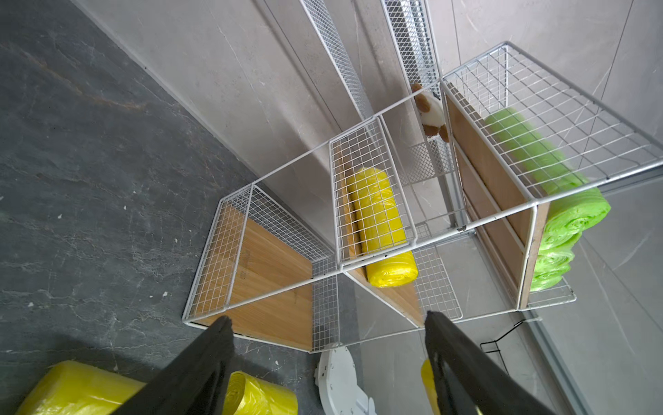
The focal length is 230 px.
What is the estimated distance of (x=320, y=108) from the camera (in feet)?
1.595

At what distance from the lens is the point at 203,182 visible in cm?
41.4

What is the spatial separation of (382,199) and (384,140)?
0.233 feet

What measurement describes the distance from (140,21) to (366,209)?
449mm

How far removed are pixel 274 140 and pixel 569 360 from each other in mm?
826

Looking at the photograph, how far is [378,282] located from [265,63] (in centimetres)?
39.4

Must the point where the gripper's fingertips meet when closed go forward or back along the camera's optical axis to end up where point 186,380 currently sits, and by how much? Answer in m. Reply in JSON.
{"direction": "back", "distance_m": 0.026}

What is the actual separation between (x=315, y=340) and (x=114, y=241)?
0.414 metres

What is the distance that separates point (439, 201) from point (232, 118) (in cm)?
61.4

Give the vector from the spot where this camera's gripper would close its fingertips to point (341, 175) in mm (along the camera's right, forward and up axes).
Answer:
(15, 217, 79)

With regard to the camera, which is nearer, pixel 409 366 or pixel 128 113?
pixel 128 113

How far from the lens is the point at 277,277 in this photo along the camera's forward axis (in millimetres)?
483

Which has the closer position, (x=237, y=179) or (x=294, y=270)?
(x=237, y=179)

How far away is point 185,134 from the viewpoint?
417 millimetres

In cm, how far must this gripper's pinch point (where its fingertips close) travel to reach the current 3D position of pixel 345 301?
71.1

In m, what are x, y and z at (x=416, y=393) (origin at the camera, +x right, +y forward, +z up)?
(0.241, 0.653, -0.513)

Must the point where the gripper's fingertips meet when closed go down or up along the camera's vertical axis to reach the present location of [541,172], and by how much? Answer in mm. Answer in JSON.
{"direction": "up", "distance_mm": 70}

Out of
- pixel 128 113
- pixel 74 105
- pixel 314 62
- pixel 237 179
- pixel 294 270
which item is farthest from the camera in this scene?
pixel 294 270

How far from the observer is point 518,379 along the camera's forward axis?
0.563 meters

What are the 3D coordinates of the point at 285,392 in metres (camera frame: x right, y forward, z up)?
(-0.071, 0.363, -0.284)

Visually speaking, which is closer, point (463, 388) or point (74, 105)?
point (463, 388)

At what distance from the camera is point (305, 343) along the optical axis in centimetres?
48.9

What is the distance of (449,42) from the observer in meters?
0.407

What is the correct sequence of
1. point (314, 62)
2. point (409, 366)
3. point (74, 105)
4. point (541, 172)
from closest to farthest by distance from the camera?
point (541, 172) < point (74, 105) < point (314, 62) < point (409, 366)

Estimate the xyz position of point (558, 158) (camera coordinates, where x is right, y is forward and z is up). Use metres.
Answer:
(0.191, 0.194, 0.031)

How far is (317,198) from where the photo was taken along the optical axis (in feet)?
2.196

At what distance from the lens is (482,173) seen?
11.16 inches
